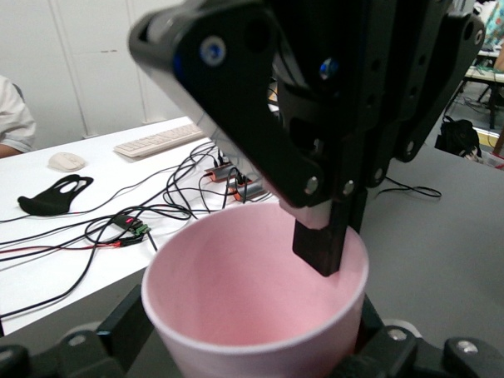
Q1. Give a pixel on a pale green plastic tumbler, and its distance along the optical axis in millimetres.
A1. I don't see a pale green plastic tumbler.

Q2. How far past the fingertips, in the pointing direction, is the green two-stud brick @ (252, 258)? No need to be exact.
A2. I can't answer that: there isn't a green two-stud brick in the photo.

